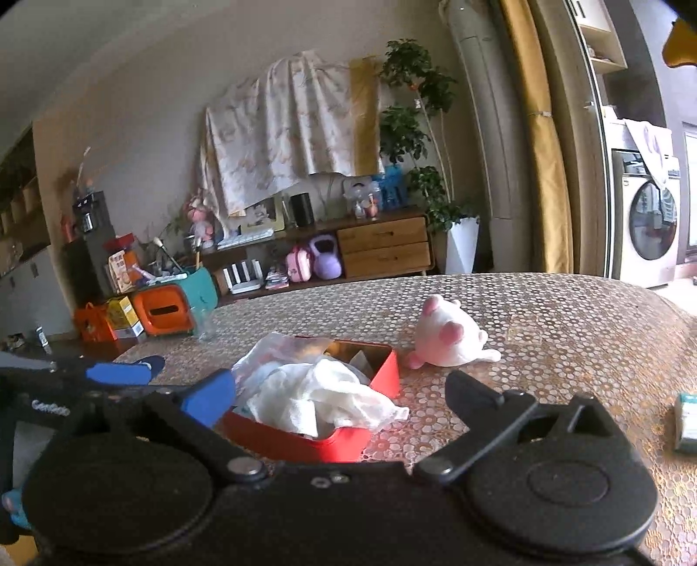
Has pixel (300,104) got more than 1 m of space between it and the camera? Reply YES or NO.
YES

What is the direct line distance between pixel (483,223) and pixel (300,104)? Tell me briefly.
1.34 m or so.

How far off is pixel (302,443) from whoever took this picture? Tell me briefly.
Estimated at 0.29 m.

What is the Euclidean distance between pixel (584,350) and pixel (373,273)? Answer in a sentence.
It's about 1.52 m.

